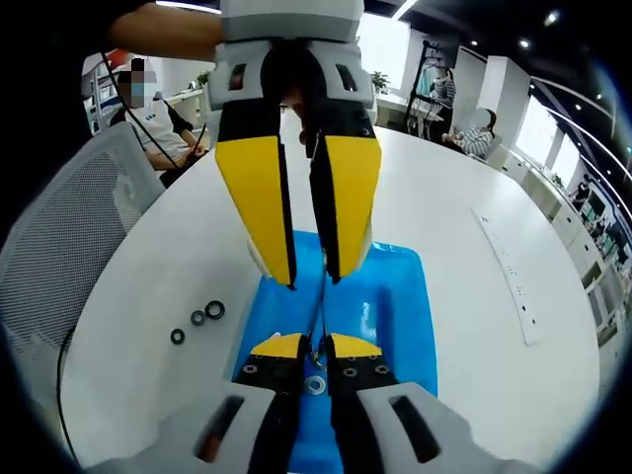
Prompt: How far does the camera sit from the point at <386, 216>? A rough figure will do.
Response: 28 centimeters

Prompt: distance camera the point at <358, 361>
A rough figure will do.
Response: 8 centimeters

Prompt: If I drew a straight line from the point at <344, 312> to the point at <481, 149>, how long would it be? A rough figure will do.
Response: 219 centimeters

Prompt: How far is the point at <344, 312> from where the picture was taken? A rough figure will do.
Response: 18 centimeters

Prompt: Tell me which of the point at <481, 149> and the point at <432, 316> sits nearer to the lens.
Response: the point at <432, 316>

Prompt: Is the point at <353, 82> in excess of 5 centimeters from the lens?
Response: yes

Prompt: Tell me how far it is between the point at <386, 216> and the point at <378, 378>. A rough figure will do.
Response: 25 centimeters

